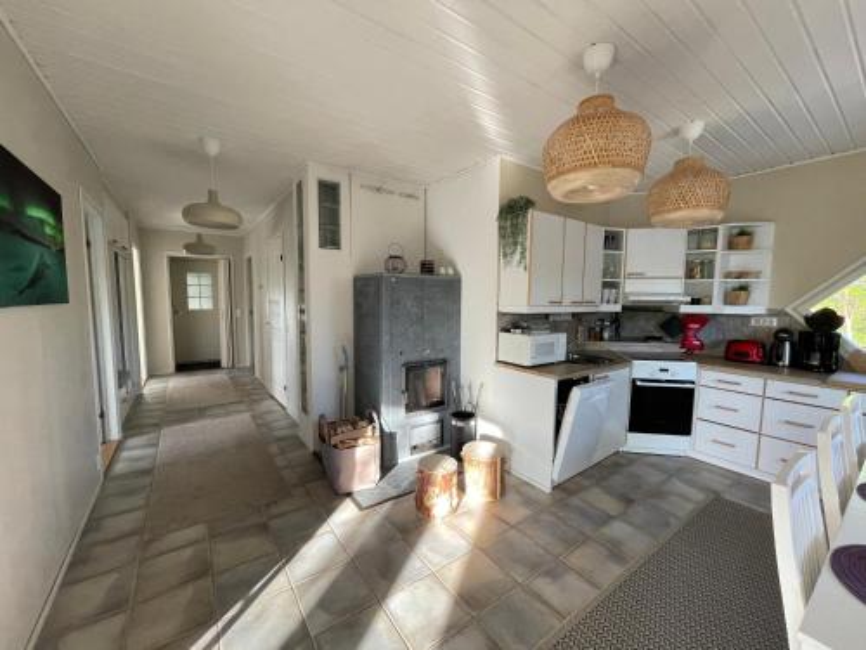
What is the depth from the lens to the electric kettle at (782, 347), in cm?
291.2
